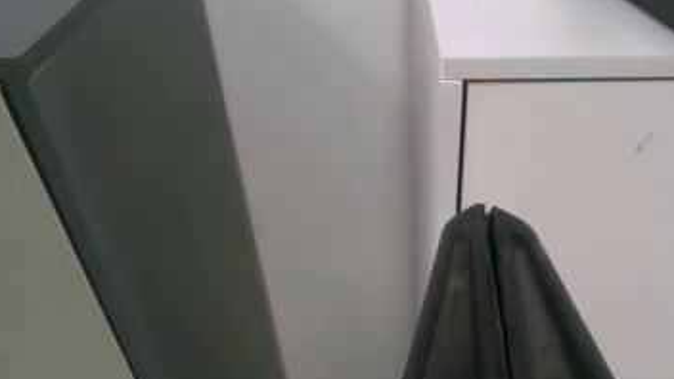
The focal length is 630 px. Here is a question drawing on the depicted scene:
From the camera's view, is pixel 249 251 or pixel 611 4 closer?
pixel 611 4

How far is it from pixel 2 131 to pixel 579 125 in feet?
0.902

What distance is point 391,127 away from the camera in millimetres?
610

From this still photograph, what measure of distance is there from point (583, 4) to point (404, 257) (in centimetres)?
38.9

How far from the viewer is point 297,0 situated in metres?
0.554

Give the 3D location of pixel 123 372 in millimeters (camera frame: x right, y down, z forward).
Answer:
(-130, 113, 401)

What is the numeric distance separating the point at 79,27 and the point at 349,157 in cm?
31.7

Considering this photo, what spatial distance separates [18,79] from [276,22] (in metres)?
0.291

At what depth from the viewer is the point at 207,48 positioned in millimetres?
574

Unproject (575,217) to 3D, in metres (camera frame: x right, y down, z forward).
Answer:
(0.138, 0.015, 0.349)

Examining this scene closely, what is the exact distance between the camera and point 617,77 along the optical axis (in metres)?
0.314

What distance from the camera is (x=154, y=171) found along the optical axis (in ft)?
1.428

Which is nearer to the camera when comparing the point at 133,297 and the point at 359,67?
the point at 133,297

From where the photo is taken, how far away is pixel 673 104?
31.2 centimetres

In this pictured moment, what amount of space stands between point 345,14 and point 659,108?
30.8 centimetres

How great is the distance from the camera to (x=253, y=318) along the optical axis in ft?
2.193

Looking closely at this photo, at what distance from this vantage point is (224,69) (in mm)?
591

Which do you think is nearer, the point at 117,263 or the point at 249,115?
the point at 117,263

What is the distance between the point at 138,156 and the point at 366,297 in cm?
38.3

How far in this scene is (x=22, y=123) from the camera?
0.310m

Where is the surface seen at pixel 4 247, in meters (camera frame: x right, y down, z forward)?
(-0.166, 0.031, 0.345)
